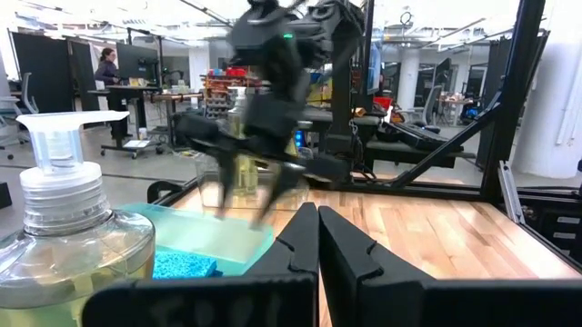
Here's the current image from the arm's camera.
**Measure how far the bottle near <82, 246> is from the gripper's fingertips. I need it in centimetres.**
10.2 centimeters.

